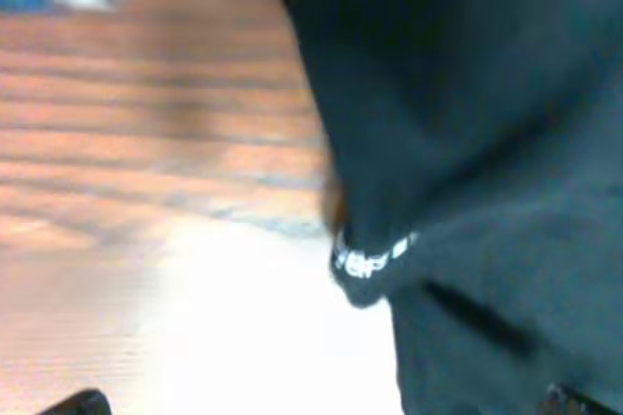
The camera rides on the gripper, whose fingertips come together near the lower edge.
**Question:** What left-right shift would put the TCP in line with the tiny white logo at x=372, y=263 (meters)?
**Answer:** 0.021 to the right

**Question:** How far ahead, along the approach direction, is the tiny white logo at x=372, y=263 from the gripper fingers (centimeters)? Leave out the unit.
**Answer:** 10.0

